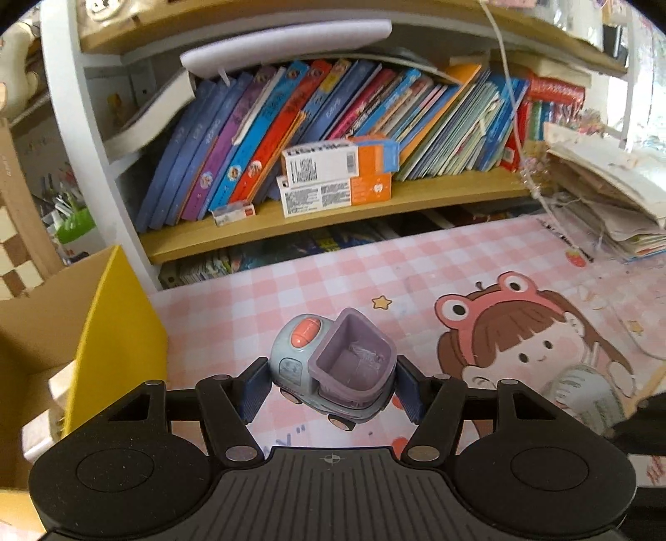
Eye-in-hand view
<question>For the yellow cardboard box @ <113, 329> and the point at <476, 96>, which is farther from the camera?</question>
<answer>The point at <476, 96>.</answer>
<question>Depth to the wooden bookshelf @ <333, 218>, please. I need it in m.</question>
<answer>0.389 metres.</answer>
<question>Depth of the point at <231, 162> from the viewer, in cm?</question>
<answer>37.3 centimetres.</answer>
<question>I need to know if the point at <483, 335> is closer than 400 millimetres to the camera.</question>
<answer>Yes.</answer>
